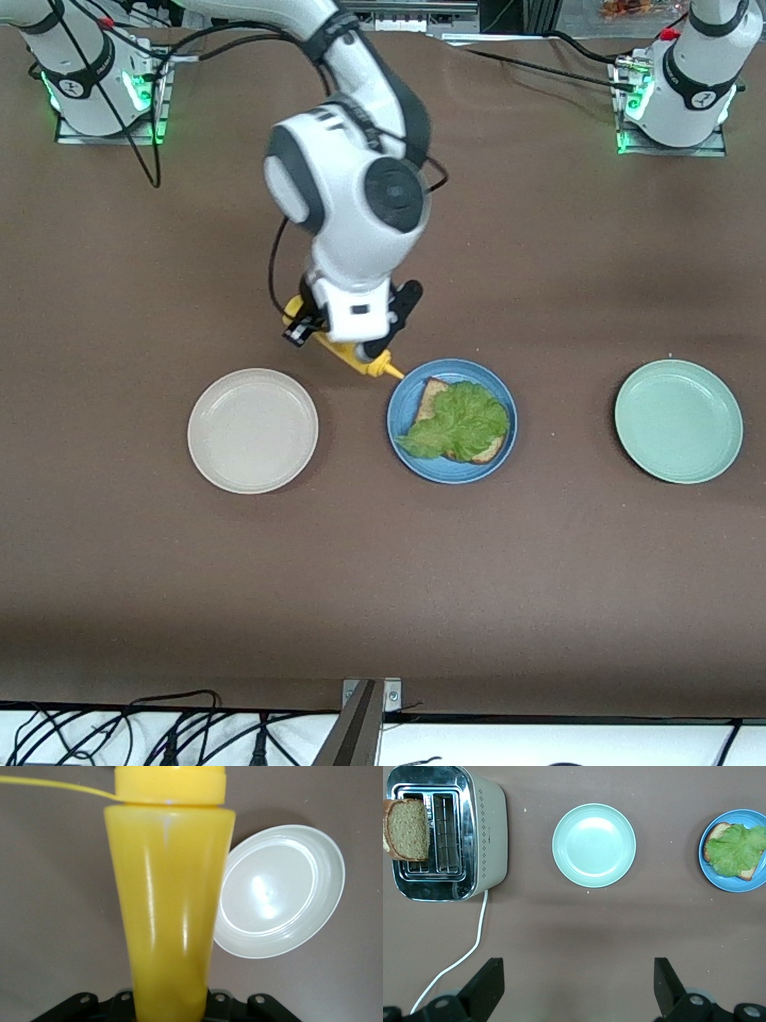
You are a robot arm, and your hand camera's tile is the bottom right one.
[INFO] forward reach from the gripper tips to the toaster at (x=483, y=830): 12.7in
[INFO] the toaster at (x=483, y=830) left or right of hand: left
[INFO] Image-frame vertical shift to point the gripper at the toaster at (x=483, y=830): up
